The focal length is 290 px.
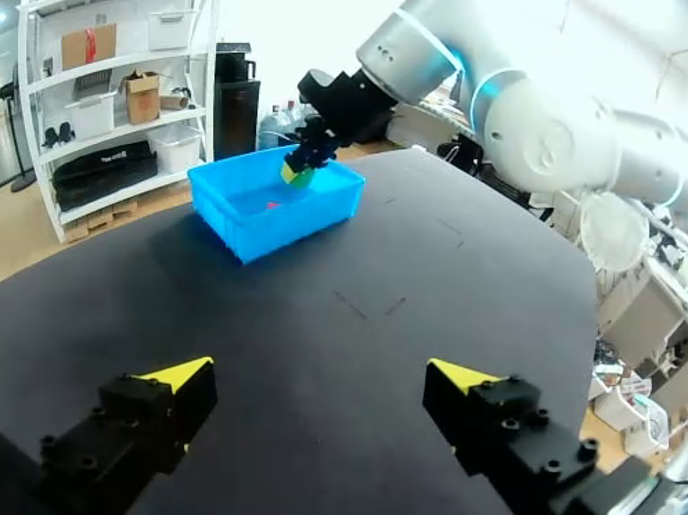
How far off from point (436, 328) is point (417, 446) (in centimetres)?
15.1

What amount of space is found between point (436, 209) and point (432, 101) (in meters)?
2.37

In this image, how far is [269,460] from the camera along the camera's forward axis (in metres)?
0.19

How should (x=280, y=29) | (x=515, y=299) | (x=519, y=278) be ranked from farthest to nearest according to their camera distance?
(x=280, y=29) > (x=519, y=278) > (x=515, y=299)

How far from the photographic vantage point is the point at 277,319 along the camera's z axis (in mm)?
302

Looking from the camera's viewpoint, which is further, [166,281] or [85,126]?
[85,126]

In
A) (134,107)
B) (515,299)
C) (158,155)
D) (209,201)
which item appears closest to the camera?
(209,201)

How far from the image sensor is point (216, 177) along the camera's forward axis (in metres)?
0.41

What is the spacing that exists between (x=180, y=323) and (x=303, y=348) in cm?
13.5

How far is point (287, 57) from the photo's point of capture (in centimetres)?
204.3

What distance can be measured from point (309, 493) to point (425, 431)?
4.83 inches

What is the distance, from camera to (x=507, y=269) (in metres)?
0.47

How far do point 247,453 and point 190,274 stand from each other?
0.22 metres

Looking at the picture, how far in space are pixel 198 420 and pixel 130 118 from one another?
170.4cm

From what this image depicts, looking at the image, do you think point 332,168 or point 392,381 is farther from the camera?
point 332,168

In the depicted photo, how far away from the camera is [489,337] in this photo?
1.125 feet

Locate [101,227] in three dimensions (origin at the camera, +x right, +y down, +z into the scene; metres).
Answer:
(-1.429, -0.179, 1.283)

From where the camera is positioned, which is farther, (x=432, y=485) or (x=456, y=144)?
(x=456, y=144)

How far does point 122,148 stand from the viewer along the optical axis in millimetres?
1380

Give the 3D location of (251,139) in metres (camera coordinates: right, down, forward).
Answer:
(-0.695, -0.908, 2.016)

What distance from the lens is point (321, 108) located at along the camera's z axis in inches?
12.20

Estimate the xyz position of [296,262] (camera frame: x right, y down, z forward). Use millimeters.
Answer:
(-61, 6, 378)

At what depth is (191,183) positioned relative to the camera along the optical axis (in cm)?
37.2
